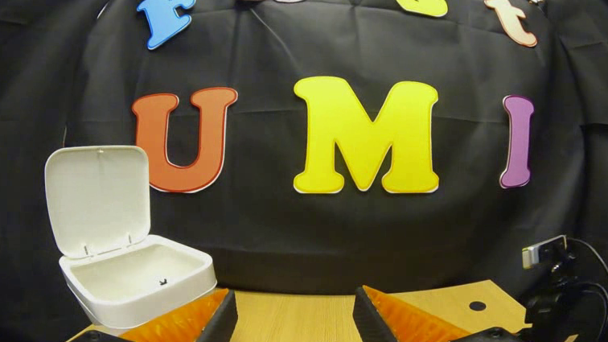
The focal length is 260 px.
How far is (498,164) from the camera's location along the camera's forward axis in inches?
21.83

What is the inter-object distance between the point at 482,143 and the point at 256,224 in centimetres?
63.3

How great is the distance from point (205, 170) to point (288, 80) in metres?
0.327

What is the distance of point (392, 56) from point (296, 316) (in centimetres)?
80.0

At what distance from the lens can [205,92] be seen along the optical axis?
1.990 ft

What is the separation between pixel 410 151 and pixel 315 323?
1.731ft

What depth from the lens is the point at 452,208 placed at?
0.569 metres

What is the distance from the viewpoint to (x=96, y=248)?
30.4 cm

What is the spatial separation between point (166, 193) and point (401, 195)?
2.005 ft

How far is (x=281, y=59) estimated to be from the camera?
598 mm

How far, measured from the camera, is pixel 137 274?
37.1cm

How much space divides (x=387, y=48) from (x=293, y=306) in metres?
0.819

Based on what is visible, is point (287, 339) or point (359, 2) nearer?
point (287, 339)

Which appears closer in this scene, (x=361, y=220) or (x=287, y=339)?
(x=287, y=339)

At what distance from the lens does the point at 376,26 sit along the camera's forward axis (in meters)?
0.587

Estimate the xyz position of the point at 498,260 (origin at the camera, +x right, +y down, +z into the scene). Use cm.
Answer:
(63.0, 31.3, 60.7)

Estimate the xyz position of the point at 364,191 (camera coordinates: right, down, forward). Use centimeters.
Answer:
(14.4, 5.5, 59.3)

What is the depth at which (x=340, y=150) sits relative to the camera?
588mm

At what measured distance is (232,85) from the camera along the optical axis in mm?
605

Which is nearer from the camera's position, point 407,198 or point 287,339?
point 287,339

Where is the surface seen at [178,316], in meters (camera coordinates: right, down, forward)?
(-0.061, 0.079, 0.095)
